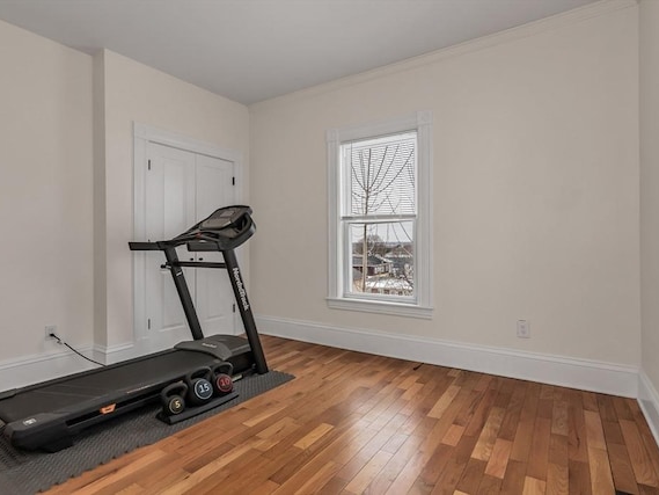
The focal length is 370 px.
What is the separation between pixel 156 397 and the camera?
89.5 inches

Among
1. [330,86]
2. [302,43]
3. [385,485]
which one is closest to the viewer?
[385,485]

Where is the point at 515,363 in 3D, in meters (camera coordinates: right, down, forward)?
(1.42, 0.88, 2.79)

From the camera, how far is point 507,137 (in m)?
2.82

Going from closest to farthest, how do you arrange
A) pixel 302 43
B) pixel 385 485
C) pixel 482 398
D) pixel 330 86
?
1. pixel 385 485
2. pixel 482 398
3. pixel 302 43
4. pixel 330 86

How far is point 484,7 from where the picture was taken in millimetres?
2521

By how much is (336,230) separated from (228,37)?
189 centimetres

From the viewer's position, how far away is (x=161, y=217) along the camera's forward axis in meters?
3.56

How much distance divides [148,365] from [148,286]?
106cm

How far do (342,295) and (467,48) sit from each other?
244cm

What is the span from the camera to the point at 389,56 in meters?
3.21

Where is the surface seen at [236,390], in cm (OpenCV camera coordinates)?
(-65, 100, 262)

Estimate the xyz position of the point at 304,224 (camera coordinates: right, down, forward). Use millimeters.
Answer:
(-269, -248, 3969)

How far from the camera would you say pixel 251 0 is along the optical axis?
248cm

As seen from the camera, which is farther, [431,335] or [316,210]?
[316,210]

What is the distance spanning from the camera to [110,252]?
315 cm

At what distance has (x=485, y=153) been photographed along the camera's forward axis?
9.55 ft

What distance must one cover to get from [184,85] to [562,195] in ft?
11.6

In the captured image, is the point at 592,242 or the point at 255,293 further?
the point at 255,293

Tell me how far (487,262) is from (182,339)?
2941 millimetres

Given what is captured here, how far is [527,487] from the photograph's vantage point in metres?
1.52

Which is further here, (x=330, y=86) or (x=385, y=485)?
(x=330, y=86)

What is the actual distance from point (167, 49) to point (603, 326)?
3.95 m
